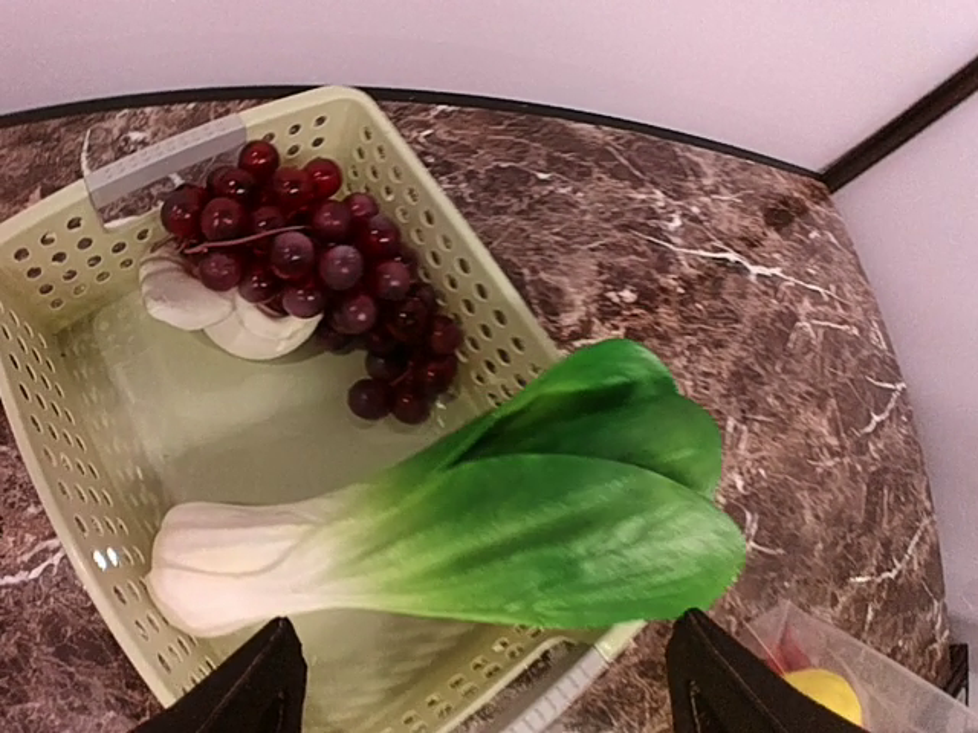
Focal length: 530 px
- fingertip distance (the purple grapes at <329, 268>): 16.6 cm.
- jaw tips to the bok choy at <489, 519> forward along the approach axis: 6.9 cm.
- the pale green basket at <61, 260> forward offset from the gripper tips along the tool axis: 13.2 cm.
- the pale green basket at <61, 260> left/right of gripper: Left.
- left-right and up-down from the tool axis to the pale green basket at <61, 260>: 19.9 cm to the left / 5.6 cm up.
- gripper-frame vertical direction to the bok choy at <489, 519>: Down.
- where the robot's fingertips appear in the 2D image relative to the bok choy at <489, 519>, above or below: Below.
